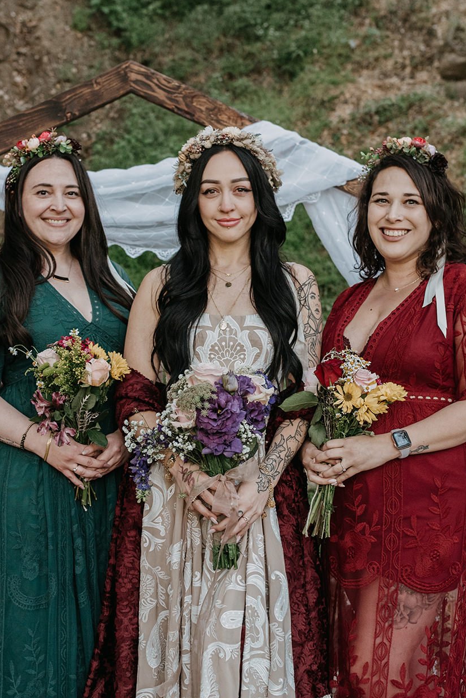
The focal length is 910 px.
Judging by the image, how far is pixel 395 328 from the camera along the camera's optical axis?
2981 mm

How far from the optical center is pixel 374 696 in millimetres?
2894

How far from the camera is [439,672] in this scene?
2910mm

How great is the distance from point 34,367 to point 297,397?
847 mm

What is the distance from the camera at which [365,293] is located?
10.5 ft

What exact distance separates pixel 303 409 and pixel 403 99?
25.1 ft

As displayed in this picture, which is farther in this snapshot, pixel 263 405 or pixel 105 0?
pixel 105 0

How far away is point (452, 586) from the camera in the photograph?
114 inches

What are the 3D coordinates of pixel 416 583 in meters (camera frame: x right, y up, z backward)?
(0.58, -0.74, -2.87)

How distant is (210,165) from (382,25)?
8492mm

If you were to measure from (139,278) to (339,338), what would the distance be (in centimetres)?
608

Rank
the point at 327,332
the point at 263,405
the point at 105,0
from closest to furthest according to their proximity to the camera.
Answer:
the point at 263,405, the point at 327,332, the point at 105,0

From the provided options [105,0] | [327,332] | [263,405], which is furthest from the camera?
[105,0]

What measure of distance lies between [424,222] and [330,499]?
3.09 feet

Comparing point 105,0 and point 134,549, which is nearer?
point 134,549

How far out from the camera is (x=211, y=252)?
10.3 feet

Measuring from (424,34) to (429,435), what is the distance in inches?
347

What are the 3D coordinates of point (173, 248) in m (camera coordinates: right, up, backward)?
(-0.30, 0.49, -4.54)

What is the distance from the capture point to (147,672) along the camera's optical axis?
2.91 m

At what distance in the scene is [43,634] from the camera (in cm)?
302

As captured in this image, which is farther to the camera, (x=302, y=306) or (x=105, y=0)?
(x=105, y=0)

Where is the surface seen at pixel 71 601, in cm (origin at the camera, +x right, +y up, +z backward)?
(-56, -88, -309)

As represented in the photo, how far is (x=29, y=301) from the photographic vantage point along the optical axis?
3108 millimetres
